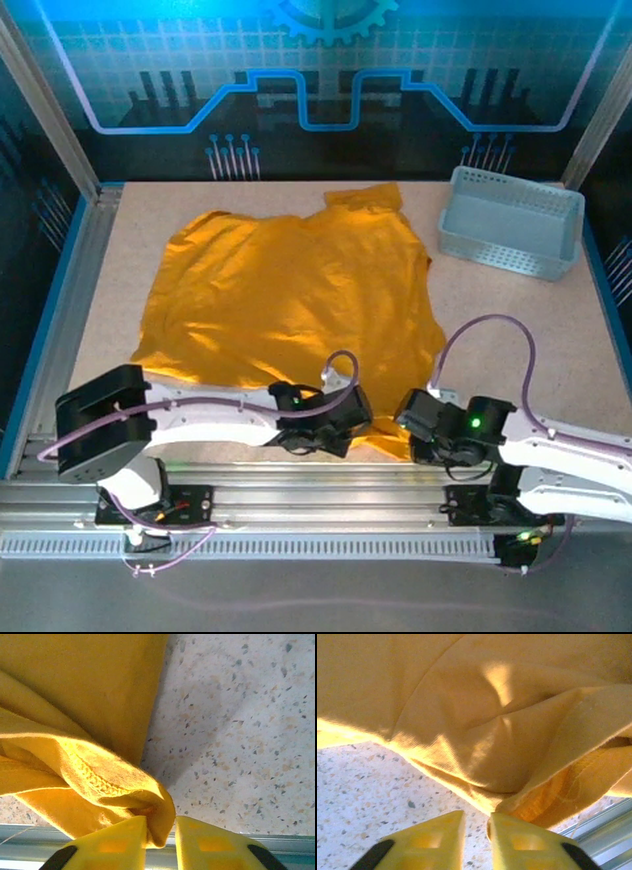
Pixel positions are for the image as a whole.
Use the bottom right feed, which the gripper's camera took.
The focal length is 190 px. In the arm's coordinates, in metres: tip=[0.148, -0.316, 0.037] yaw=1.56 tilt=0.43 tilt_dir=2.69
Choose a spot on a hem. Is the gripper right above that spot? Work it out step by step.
Hem: at (486, 803)
Where the gripper would land: (470, 807)
Offset right in the image ≈ 0.008 m
Offset up in the image ≈ 0.003 m
Image right, in the arm's axes = (cos(yaw), sin(yaw)) = (cos(1.56), sin(1.56)) = (0.011, 1.000)
Image up, in the arm's axes = (-sin(yaw), cos(yaw)) = (-1.000, 0.011)
Move = offset right × image right + offset up × image up = 0.008 × (0.011, 1.000) + 0.003 × (-1.000, 0.011) = (-0.003, 0.008) m
Target = tip + move = (0.148, -0.316) + (-0.003, 0.008) = (0.145, -0.308) m
Distance to move = √((-0.003)² + 0.008²) = 0.009 m
Lined up (within 0.02 m)? 0.009 < 0.02, so yes
